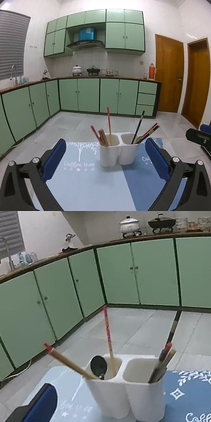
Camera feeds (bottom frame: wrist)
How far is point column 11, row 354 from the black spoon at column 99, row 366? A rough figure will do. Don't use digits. Five feet.
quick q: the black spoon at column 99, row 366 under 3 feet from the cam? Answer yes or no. Yes.
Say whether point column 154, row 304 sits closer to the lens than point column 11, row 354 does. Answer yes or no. No.
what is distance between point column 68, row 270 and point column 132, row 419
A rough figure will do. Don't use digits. Six feet.
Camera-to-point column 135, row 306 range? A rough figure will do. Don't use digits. Seven feet.
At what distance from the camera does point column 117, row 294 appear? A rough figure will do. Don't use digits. Eight feet.
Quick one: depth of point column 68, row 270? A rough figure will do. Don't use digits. Six feet.
